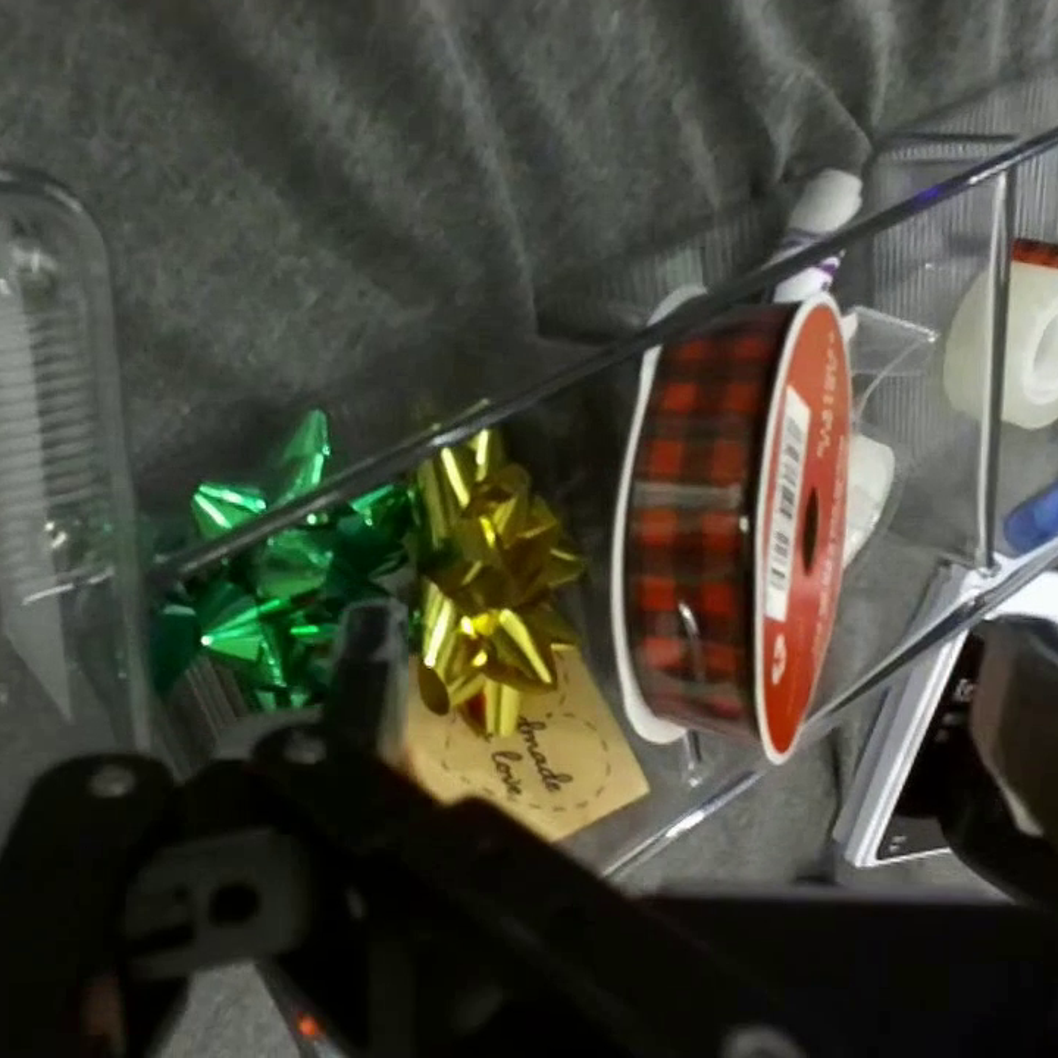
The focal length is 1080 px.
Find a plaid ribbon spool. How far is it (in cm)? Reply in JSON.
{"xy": [714, 445], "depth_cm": 18.9}
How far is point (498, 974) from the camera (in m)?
0.081
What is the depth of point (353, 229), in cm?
21.4
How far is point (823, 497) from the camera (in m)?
0.234
